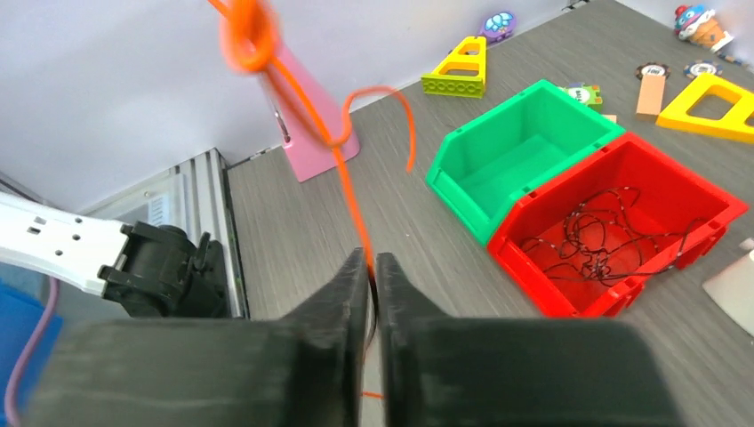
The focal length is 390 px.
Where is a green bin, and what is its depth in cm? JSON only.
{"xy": [533, 137], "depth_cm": 50.8}
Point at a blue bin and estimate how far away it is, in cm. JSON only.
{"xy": [22, 309], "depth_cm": 47.5}
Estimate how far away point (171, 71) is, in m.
0.568
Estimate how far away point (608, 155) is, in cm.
37.8
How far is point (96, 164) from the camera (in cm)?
63.0
